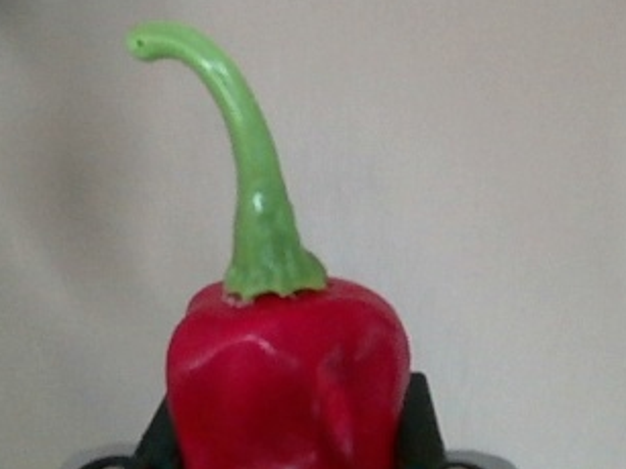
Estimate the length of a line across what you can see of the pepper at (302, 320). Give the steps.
Physical span: about 3.6 cm
Opposite edges: (175, 333), (394, 311)
Span in pixels = sqrt((394 - 175)^2 + (333 - 311)^2) = 220 px
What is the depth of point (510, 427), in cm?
36.9
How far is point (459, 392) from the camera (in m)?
0.357
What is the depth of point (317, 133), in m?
0.313
